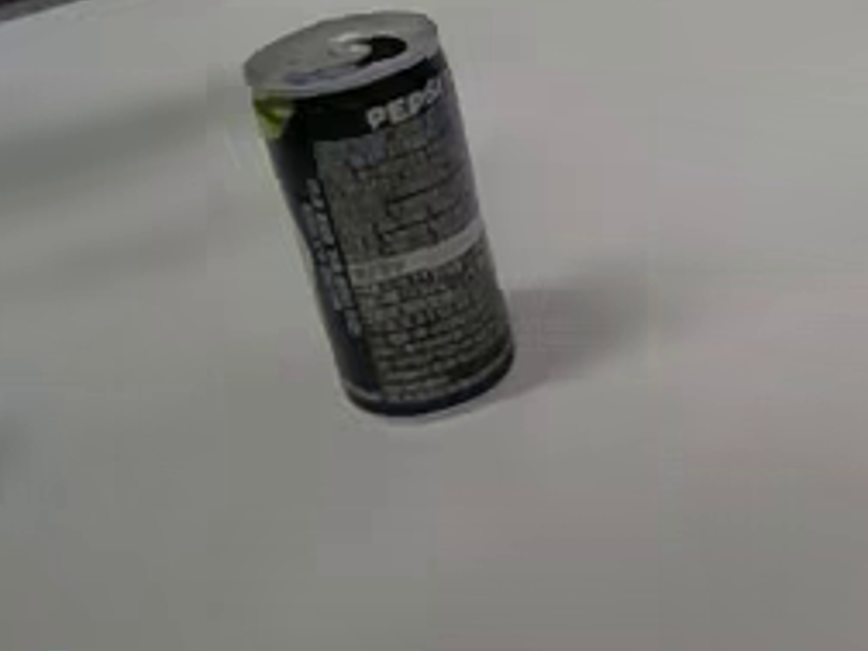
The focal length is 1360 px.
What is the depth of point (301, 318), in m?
0.451
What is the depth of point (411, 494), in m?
0.357
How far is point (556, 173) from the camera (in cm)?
51.5
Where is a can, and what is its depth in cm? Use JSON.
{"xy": [366, 139], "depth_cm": 34.2}
